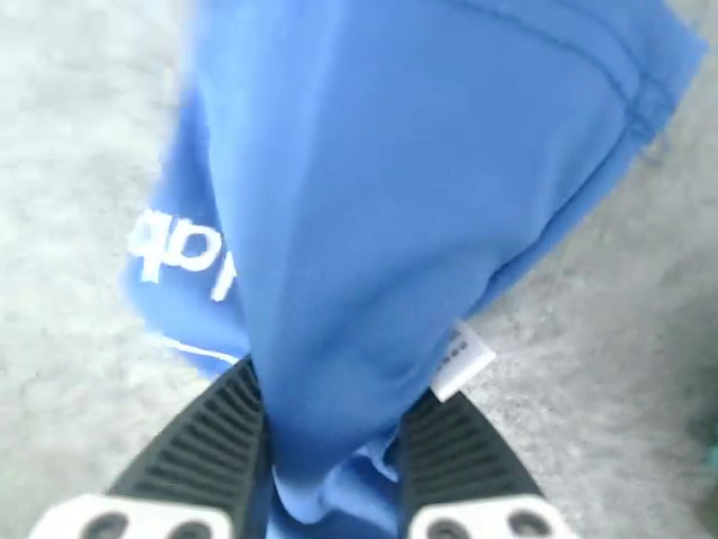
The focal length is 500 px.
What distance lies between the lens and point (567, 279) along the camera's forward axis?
0.600 feet

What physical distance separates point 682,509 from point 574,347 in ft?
0.273

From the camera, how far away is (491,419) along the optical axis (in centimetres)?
20.4

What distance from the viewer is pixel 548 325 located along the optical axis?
18.9 cm

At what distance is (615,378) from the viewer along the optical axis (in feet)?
0.631

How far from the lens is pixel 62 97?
0.186 m

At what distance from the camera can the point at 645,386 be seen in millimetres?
192

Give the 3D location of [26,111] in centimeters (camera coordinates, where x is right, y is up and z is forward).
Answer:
(-12.9, 5.9, 18.9)

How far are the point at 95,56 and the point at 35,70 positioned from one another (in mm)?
25

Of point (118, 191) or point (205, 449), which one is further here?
point (118, 191)

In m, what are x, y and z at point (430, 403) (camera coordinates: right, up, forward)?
(0.012, -0.028, 0.107)

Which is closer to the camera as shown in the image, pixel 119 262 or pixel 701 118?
pixel 701 118

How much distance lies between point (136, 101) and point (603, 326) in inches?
7.42

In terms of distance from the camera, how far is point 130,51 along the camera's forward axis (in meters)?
0.178

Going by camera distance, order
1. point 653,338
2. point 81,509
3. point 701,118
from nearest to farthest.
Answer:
point 81,509 < point 701,118 < point 653,338

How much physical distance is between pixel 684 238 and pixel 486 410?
0.312 feet

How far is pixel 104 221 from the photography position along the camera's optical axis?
0.653 ft

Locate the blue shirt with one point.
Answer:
(415, 192)
